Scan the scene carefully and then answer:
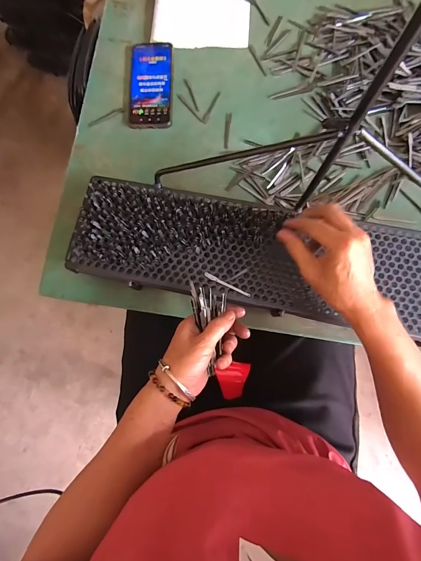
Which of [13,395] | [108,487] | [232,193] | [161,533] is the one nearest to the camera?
[161,533]

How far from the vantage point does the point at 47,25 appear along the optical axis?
1.009 m

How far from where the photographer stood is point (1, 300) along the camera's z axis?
1.091 meters

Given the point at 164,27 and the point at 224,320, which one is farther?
the point at 164,27

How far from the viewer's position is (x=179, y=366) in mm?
308

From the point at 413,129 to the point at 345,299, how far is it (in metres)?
0.370

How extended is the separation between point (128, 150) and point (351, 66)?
0.415m

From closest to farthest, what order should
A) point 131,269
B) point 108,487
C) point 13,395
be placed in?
1. point 108,487
2. point 131,269
3. point 13,395

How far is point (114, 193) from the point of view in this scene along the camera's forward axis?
0.400 metres

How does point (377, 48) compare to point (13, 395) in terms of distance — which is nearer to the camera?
point (377, 48)

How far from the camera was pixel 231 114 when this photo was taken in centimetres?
49.9

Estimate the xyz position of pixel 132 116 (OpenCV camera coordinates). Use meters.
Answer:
(-0.137, -0.288, 0.500)

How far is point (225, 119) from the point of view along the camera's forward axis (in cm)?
49.9

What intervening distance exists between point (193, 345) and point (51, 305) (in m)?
1.000

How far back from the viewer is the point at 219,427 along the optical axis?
14.89 inches

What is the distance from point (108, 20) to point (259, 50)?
29.1 centimetres

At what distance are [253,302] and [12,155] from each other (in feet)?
4.290

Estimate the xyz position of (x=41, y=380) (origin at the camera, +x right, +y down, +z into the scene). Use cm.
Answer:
(-64.5, 38.3, 108.8)

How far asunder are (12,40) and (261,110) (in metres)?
1.230

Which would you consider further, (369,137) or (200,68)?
(200,68)

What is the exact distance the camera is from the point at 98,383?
101.1cm

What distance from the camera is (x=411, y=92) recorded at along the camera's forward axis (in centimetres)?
47.1

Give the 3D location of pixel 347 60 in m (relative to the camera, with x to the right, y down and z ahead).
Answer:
(0.240, -0.383, 0.496)
